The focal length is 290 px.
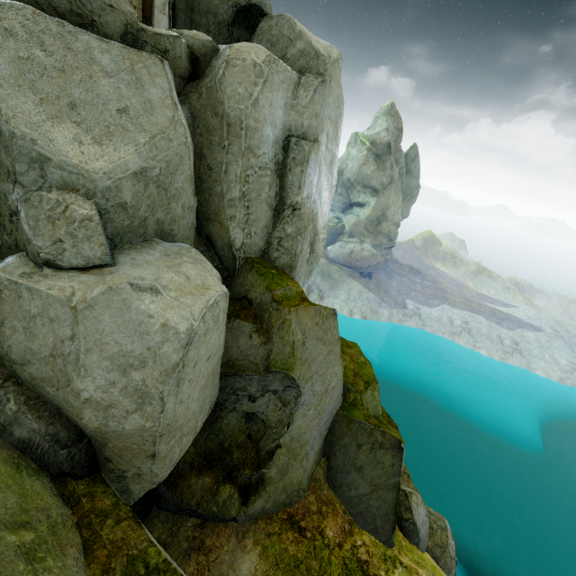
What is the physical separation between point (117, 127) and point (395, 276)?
184 ft

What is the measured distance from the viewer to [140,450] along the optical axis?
6.16 meters

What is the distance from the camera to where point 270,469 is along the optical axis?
9.73 metres

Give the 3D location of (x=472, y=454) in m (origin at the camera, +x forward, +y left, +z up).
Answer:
(35.38, -22.61, -20.40)

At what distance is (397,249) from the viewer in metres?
73.4

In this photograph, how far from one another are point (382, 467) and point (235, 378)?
7.94 meters

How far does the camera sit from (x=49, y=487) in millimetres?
5609

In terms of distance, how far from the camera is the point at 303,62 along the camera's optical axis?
11430 mm

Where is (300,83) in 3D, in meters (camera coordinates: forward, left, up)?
(11.09, -0.47, 7.89)

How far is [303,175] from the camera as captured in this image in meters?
11.1

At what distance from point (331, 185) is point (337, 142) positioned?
1.97 metres

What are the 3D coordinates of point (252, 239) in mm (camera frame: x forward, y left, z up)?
(10984, 1356, 1836)

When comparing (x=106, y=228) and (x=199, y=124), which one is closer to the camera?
(x=106, y=228)

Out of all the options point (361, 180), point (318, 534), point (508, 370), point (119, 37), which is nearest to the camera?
point (119, 37)

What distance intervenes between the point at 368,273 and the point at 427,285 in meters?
15.0

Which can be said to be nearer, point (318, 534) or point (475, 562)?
point (318, 534)

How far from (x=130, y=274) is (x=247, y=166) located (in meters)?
5.38

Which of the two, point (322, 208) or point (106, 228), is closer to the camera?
point (106, 228)

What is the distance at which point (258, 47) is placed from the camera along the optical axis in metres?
8.88

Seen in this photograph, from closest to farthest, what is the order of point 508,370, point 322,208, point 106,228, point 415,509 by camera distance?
point 106,228 < point 322,208 < point 415,509 < point 508,370

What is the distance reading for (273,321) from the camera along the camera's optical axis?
31.8 ft

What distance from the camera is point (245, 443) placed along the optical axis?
9.92 meters

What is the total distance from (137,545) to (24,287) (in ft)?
17.7
